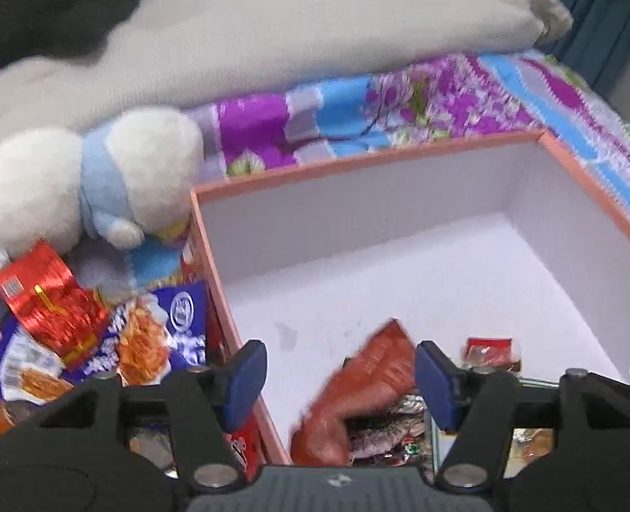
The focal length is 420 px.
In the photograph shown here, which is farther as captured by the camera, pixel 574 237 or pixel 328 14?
pixel 328 14

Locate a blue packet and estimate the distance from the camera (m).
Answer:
(156, 332), 0.277 m

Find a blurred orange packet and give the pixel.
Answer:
(377, 366)

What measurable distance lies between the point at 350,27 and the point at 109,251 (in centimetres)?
43.6

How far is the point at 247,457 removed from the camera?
0.245 m

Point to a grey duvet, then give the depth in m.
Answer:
[315, 27], 0.523 m

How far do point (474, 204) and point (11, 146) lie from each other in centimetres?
43.4

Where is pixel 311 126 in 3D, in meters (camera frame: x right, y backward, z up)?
(-0.005, -0.457, 0.144)

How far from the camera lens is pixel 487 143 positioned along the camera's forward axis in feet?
1.108

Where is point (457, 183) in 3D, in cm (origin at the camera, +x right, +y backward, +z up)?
(12.8, -36.4, 6.6)

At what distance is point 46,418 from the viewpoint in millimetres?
73

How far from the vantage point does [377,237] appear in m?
0.381

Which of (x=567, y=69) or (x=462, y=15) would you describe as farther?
(x=567, y=69)

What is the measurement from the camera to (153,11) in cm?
55.2

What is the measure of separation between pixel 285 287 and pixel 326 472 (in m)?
0.296

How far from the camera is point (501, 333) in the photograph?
1.160 feet

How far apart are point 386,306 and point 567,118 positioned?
1.731 ft

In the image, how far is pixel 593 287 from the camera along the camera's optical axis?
0.347 meters

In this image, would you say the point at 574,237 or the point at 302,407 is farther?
the point at 574,237

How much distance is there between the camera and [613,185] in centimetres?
51.5

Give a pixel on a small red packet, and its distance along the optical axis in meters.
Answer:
[488, 352], 0.320 meters
